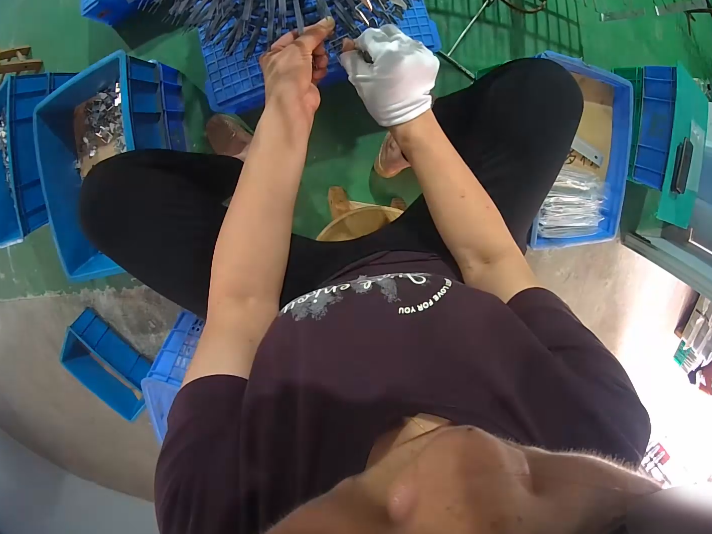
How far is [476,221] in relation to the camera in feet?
1.08

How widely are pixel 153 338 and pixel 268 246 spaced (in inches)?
36.98

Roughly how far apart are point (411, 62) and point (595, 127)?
2.116 feet

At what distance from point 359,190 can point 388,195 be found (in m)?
0.08

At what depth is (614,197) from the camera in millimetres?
540

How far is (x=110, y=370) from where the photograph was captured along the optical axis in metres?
0.86

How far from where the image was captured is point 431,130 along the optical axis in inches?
12.60

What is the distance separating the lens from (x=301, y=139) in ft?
0.97

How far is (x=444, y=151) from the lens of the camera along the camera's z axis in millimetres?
323

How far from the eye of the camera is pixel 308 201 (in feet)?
2.51

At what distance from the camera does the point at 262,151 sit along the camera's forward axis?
27.8 cm

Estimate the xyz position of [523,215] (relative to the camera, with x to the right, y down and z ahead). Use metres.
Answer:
(0.237, -0.072, 0.389)

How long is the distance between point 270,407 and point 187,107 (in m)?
0.75

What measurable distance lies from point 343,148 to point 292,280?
436 mm

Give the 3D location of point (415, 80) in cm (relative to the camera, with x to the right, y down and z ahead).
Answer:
(5.8, -19.0, 27.0)

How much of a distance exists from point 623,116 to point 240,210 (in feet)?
2.63

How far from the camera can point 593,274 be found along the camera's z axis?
1.00 metres

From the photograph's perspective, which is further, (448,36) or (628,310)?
(628,310)

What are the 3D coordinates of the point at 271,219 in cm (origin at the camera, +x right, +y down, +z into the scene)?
(-8.6, -4.7, 30.3)
